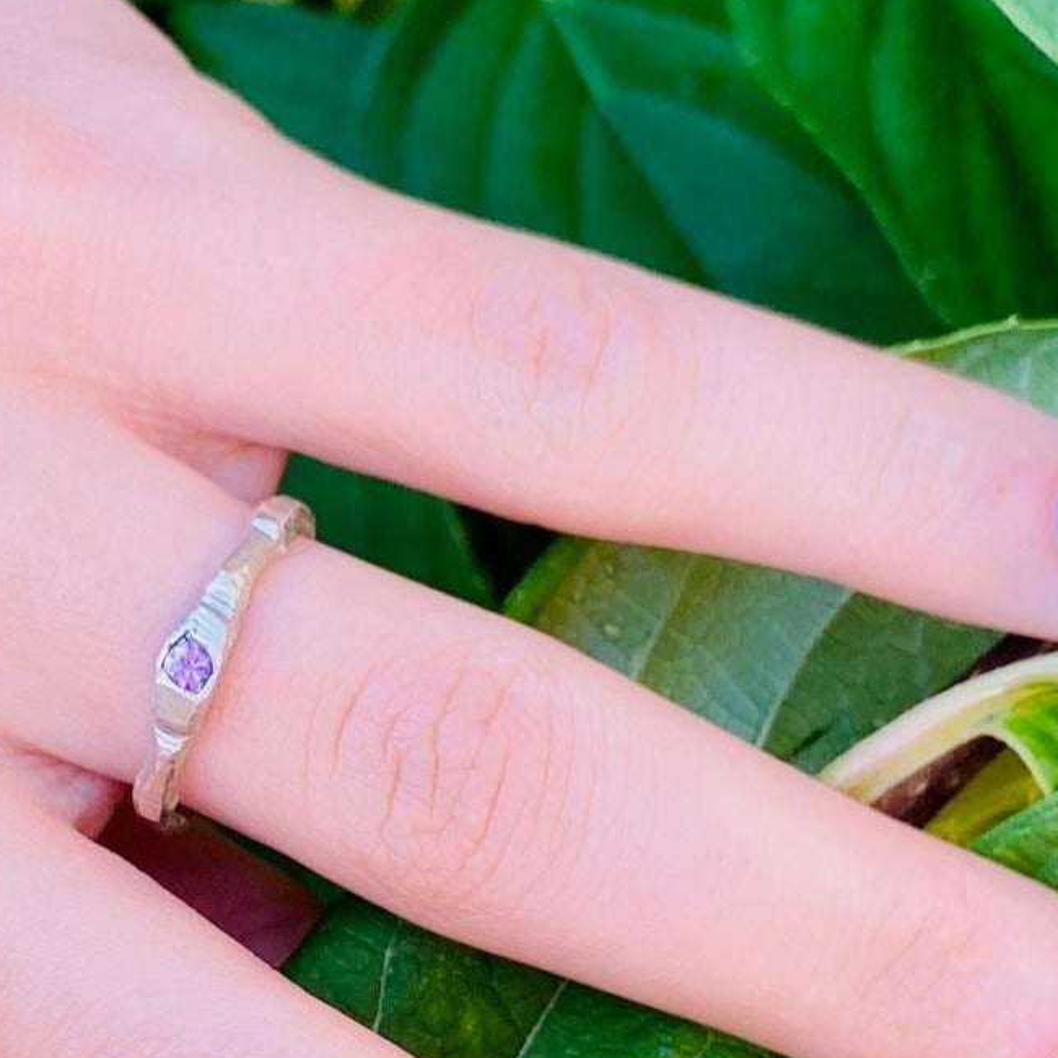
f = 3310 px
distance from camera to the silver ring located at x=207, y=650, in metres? 0.179 metres.
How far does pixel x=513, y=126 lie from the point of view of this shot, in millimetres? 233 millimetres.
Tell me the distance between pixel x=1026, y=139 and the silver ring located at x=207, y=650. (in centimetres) 7.0 centimetres.
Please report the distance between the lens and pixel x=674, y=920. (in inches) 6.8 inches.
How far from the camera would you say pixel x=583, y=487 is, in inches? 7.3 inches.
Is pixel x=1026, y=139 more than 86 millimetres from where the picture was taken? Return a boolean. True
